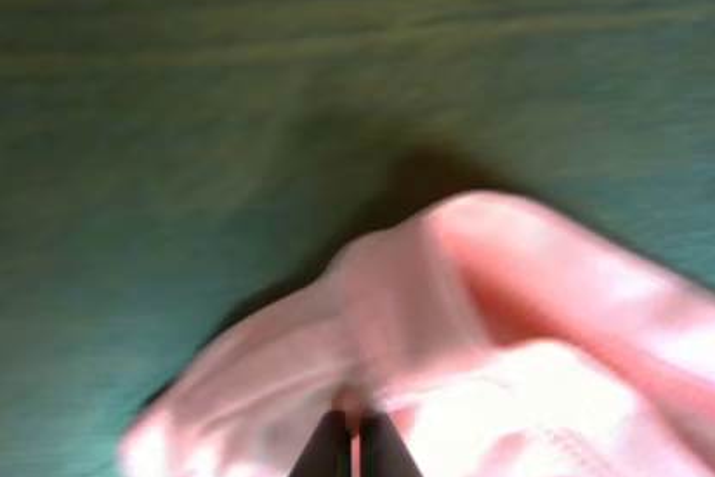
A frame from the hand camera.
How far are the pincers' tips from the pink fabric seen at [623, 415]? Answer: 51 mm
